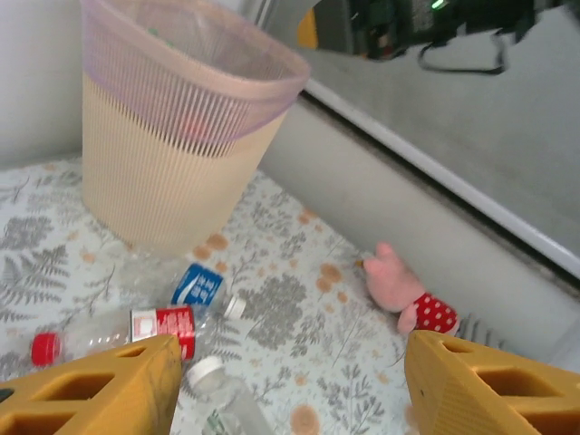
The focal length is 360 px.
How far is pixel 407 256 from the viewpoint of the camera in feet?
2.803

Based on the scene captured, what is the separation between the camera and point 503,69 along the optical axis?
24.28 inches

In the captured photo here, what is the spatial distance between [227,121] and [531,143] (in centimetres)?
56.1

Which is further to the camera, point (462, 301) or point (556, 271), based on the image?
point (462, 301)

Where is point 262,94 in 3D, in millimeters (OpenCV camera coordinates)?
(-25, -132, 382)

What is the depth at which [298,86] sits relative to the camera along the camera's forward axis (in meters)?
0.453

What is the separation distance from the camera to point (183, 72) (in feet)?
1.113

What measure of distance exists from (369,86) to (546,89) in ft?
1.015

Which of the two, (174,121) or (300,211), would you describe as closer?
(174,121)

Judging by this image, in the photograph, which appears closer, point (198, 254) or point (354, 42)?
point (354, 42)

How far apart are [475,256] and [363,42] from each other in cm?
60.7

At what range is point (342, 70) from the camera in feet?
2.512

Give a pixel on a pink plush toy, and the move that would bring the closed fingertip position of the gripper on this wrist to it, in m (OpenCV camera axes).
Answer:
[403, 294], offset (0.200, 0.096, 0.517)

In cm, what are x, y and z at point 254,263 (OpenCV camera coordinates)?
(-5.4, 7.7, 60.3)

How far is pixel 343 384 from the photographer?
49.9 centimetres

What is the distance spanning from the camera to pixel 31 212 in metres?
0.492

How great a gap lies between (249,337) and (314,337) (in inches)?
4.14

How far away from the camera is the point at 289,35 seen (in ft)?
2.614
